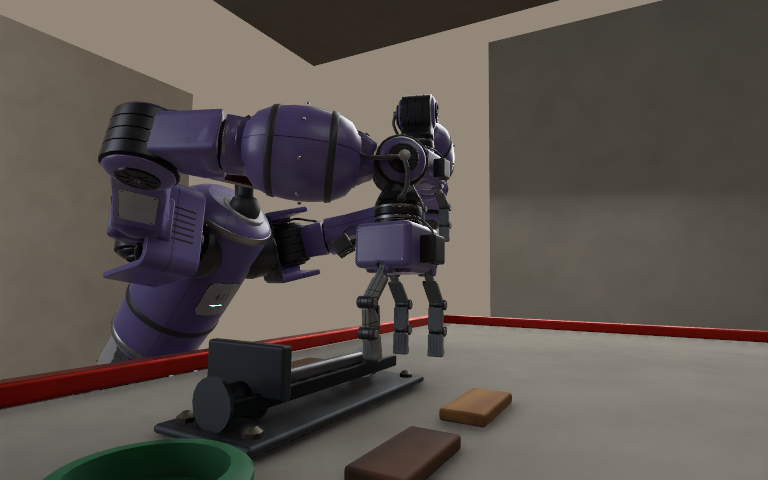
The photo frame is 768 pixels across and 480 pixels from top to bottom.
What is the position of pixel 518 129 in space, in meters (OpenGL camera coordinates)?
(0.912, 0.749, -3.147)

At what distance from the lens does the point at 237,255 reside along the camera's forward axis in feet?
3.43

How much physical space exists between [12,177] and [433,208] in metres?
4.12

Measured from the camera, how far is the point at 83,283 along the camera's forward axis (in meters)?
4.22

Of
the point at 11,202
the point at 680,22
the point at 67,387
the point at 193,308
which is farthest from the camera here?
the point at 11,202

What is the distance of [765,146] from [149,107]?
119.38 inches

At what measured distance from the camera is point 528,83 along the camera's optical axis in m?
3.14

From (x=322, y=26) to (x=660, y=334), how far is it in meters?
3.48

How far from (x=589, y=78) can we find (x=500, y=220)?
1.05 meters

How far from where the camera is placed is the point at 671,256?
2656 mm

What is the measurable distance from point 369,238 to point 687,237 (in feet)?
8.80

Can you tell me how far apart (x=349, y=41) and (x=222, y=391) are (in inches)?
160.38

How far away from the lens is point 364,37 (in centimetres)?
392.9

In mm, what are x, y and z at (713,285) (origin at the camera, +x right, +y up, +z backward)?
(1810, -250, -2549)

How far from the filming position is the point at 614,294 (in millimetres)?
2783

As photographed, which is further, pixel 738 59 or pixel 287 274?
pixel 738 59

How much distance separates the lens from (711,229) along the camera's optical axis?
2574mm

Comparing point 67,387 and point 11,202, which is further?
point 11,202

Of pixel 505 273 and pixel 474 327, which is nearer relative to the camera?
pixel 474 327

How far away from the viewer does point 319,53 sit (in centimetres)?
421.8

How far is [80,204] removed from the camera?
13.858 feet

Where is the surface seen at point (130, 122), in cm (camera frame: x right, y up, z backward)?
(-31.4, 14.6, -57.5)

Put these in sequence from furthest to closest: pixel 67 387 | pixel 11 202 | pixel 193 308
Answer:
pixel 11 202 > pixel 193 308 > pixel 67 387
